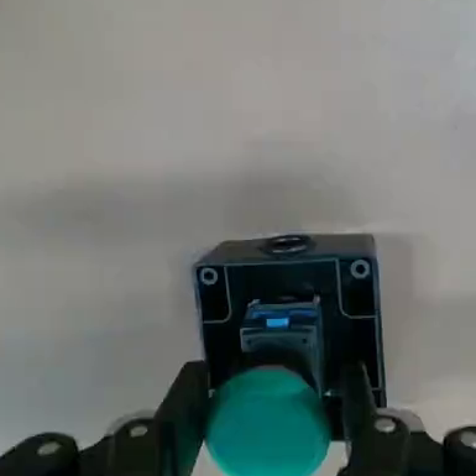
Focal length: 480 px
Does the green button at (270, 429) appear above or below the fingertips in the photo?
The green button at (270, 429) appears below the fingertips in the photo.
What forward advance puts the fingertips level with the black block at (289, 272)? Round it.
0.03 metres or so.
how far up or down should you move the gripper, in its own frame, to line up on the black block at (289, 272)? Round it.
Move the gripper 0.03 metres up.
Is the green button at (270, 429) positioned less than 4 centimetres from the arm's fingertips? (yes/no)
Yes
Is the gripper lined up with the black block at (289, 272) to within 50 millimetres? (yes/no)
Yes
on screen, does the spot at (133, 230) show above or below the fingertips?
The spot at (133, 230) appears above the fingertips in the 2D image.
